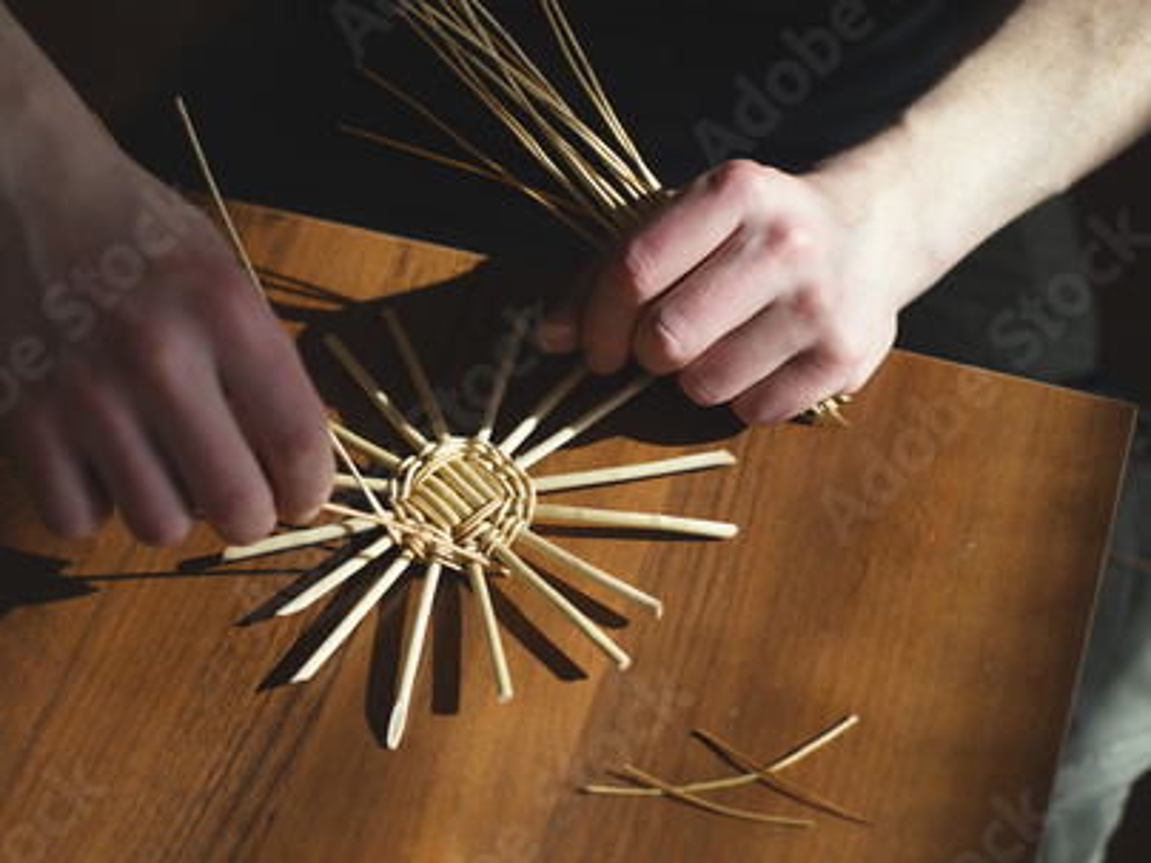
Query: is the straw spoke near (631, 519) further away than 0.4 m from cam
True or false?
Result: True.
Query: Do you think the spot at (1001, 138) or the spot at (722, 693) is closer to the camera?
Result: spot at (722, 693)
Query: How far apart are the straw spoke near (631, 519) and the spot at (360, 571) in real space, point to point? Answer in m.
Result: 0.085
